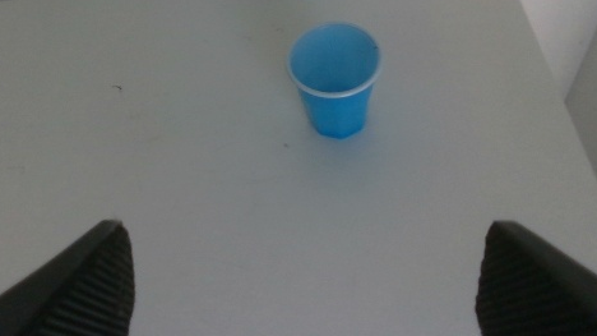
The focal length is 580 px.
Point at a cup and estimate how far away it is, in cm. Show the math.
Location: (334, 55)
Opposite edges: (318, 25), (363, 127)
Size in the image = √((363 - 318)² + (127 - 25)²) = 111 px
Real size ≈ 9.0 cm
Depth = focal length × real size / size in the image = 580 × 9.0 / 111 = 47.0 cm
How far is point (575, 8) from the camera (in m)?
0.659
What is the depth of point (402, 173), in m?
0.445
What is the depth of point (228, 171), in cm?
46.7
